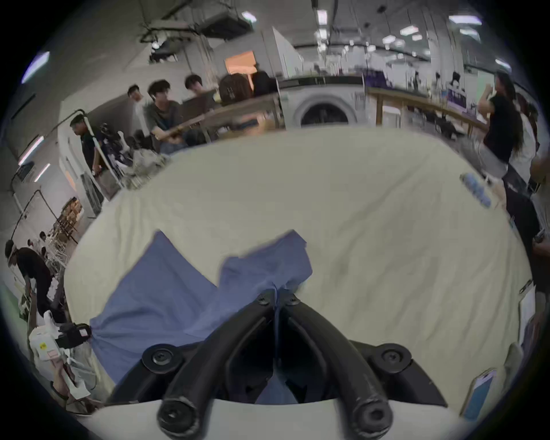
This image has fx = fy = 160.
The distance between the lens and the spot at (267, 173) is 43.5 centimetres.
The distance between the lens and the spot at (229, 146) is 73.5 centimetres.
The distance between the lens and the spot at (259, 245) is 26.9 centimetres.
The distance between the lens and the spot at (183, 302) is 20.8 centimetres.
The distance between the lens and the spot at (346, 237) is 24.4 centimetres.
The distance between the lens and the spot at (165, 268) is 26.2 centimetres.
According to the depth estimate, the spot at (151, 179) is 68.8 centimetres from the camera.
